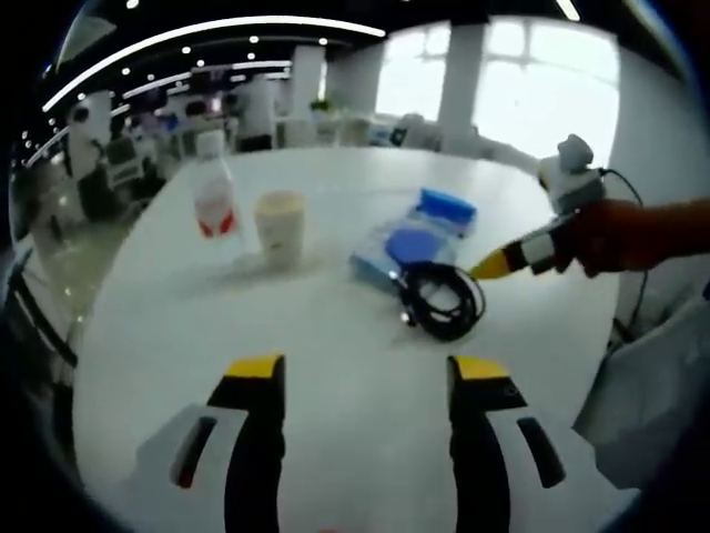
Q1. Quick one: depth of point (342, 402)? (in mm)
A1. About 166 mm

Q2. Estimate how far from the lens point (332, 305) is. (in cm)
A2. About 25.0 cm

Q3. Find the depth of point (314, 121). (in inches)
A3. About 100.0 in

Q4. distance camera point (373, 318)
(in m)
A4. About 0.244 m

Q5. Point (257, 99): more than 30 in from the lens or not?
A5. Yes

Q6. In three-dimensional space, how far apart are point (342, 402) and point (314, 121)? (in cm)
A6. About 307.7 cm

